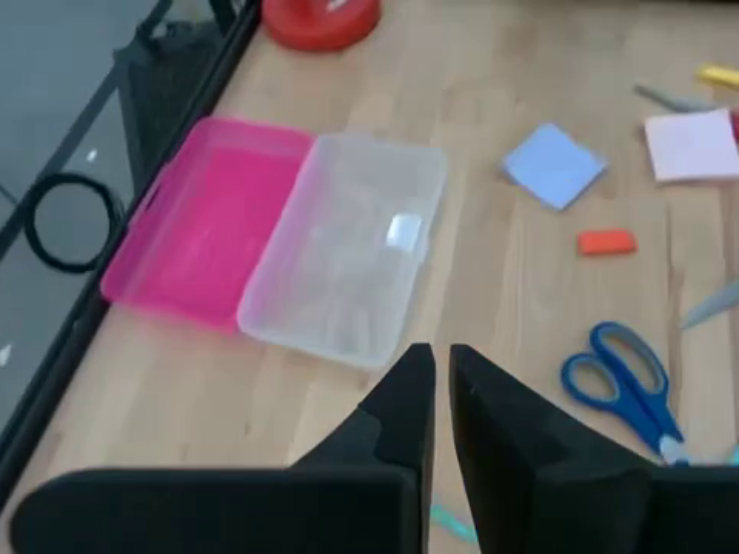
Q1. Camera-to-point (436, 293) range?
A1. 43.7 cm

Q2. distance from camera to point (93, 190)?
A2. 170.3 cm

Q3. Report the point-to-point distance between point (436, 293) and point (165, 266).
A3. 25.6 cm

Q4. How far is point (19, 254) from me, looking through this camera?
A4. 161.3 cm

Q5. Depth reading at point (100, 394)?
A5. 43.1 cm

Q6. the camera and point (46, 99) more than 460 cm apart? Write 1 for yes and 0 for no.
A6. 0

